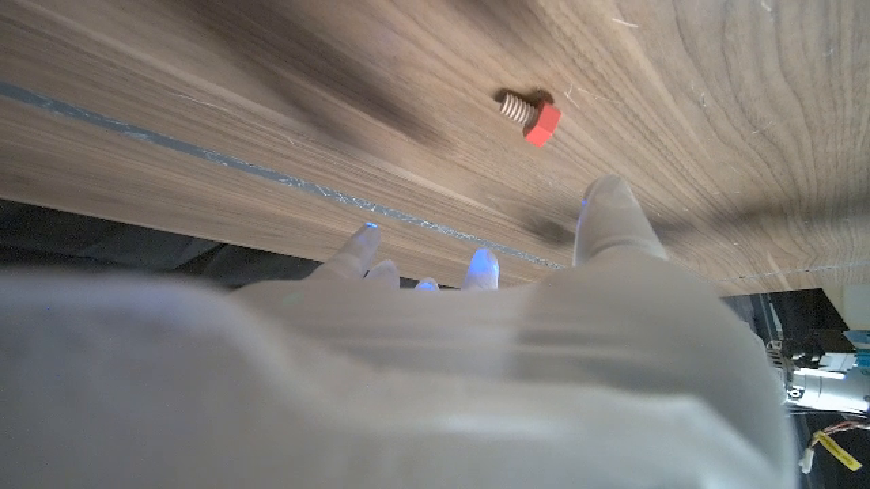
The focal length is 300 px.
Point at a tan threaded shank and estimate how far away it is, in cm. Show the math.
Location: (518, 109)
Opposite edges: (503, 101), (532, 119)
Size in pixels = sqrt((532 - 503)**2 + (119 - 101)**2) = 34 px
Physical size ~ 2.0 cm
Distance from the camera = focal length * physical size / size in pixels = 300 * 2.0 / 34 = 17.6 cm
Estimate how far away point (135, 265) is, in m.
0.40
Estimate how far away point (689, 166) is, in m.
0.25
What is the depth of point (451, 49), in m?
0.16
